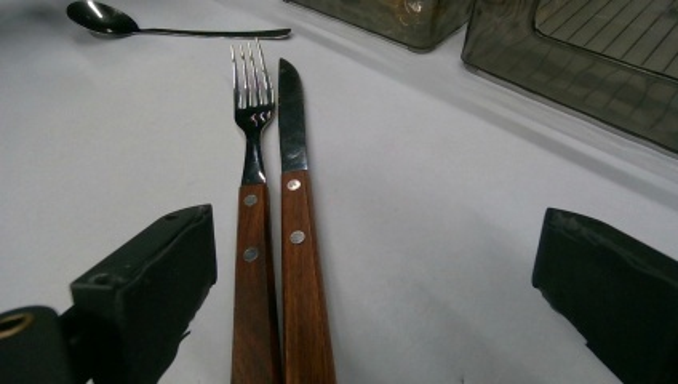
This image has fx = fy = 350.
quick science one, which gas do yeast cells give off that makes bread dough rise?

Carbon dioxide

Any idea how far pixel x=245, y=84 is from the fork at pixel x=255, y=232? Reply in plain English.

The distance is about 0.117 meters.

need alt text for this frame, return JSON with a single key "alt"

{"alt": "A fork and knife with wooden handles side by side on a white surface, with a spoon, clear grey containers and two black gripper fingers nearby"}

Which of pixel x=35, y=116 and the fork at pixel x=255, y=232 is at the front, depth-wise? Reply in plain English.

The fork at pixel x=255, y=232 sits closer.

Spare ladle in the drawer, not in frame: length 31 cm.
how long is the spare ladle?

The spare ladle is 31 cm long.

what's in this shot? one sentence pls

Two black gripper fingers frame a wooden-handled fork and knife on a white surface, with a metal spoon and see-through grey containers behind them.

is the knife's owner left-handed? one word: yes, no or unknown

unknown

